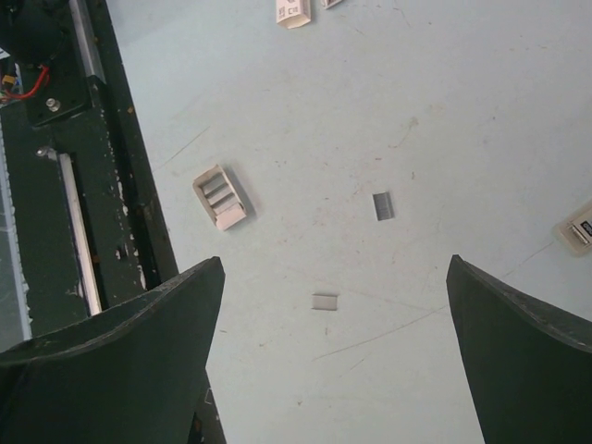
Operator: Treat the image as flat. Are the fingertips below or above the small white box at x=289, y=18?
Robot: below
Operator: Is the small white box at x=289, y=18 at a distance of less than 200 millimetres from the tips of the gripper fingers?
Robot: no
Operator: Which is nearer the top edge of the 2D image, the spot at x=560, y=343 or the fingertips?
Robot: the fingertips
